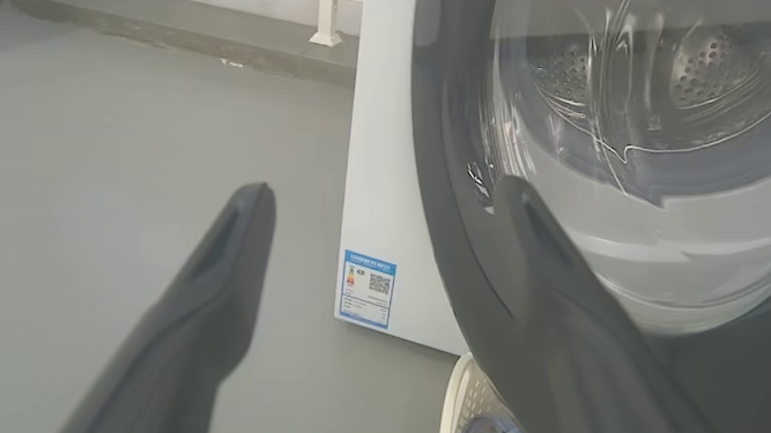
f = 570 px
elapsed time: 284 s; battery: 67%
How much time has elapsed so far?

284 s

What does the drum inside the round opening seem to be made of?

Shiny metal

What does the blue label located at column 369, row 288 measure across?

That'd be about 2.8 in.

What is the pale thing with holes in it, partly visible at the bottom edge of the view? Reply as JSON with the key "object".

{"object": "basket"}

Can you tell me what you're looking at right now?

Past my two dark gripper fingers I see the front of a white washing machine with a round glass door, standing on a grey floor with part of a pale basket below it.

